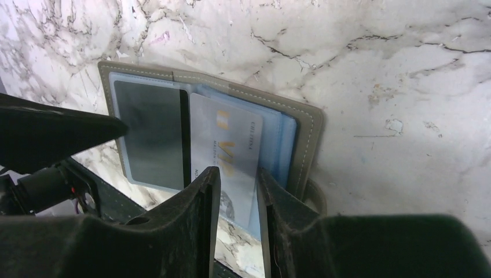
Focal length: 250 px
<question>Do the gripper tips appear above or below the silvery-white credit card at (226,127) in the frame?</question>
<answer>below</answer>
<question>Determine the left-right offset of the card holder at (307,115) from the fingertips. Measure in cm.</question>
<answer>right by 3.5cm</answer>
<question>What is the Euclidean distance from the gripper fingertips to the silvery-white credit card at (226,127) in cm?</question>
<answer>2.8cm</answer>
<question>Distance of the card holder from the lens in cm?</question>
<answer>12.5cm</answer>
